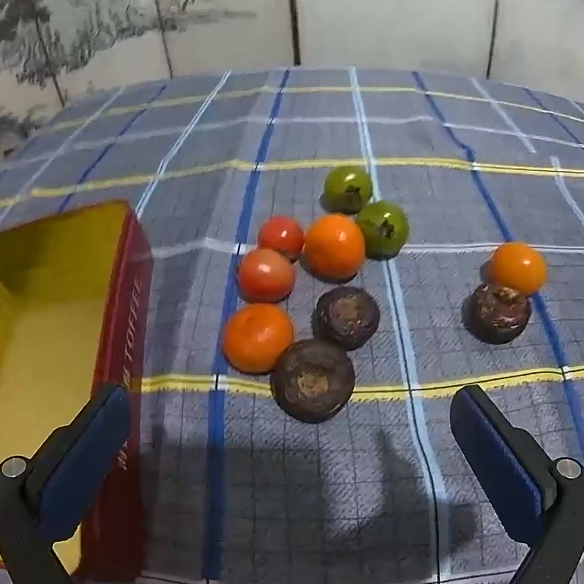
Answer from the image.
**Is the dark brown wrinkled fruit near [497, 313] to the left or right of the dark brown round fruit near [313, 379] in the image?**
right

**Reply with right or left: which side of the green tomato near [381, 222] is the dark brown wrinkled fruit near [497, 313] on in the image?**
right

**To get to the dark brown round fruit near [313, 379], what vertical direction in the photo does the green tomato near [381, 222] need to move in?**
down

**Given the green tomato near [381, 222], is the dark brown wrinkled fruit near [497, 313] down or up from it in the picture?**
down

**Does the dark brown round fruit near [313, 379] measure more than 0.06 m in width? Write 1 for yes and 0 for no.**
0

